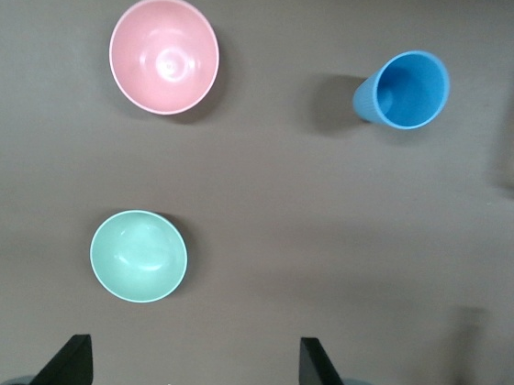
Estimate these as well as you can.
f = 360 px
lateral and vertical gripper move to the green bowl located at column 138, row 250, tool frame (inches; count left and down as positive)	4.5, 1.4
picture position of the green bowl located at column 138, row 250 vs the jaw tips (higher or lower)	higher
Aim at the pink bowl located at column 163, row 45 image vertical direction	up
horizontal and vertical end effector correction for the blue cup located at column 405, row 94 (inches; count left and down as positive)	-9.9, -7.2
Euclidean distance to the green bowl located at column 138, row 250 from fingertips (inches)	15.5
